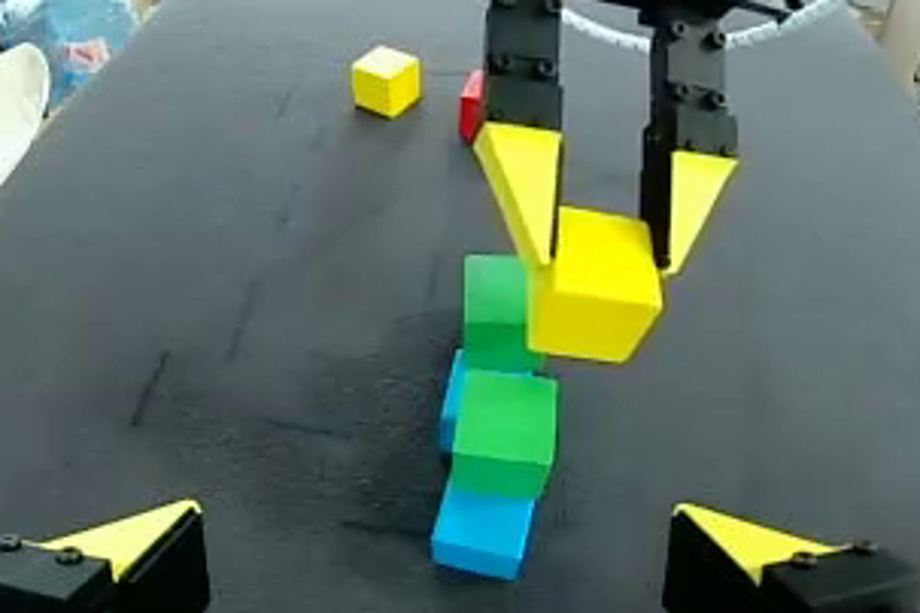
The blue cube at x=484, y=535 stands 0.032 m high.
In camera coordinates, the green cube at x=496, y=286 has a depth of 0.226 m.
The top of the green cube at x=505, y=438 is 0.058 m above the work surface.
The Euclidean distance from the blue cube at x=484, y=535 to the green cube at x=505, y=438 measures 0.036 m.
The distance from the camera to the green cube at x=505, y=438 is 0.189 m.
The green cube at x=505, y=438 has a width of 0.029 m.
